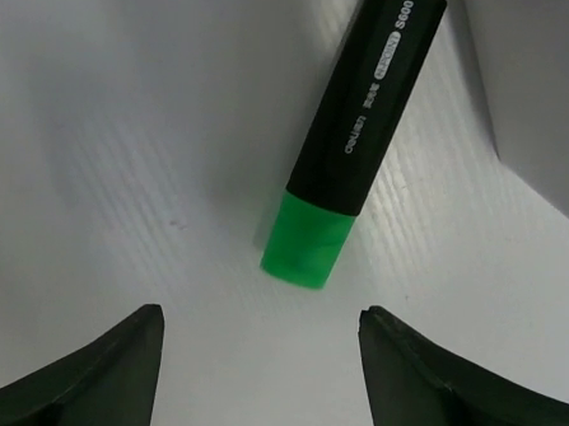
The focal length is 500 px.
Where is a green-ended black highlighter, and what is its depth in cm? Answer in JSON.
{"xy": [400, 15], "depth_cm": 14.6}
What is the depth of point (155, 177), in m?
0.18
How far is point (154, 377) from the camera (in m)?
0.14
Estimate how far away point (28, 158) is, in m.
0.18
